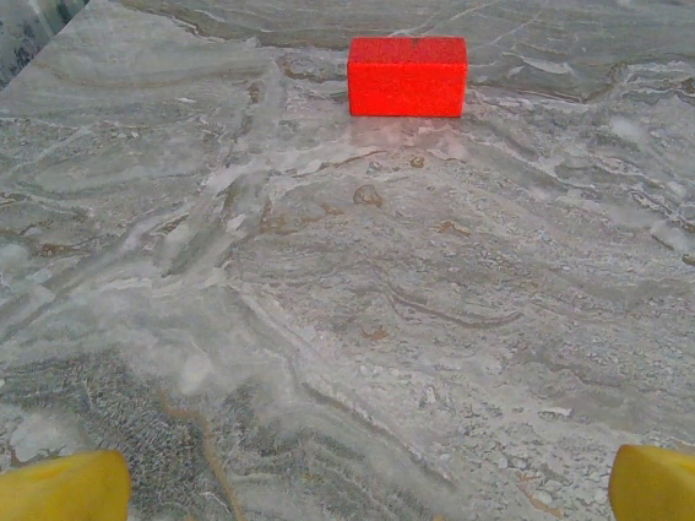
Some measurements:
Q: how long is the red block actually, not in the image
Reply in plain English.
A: That's around 6.0 centimetres.
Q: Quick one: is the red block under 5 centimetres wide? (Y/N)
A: Y
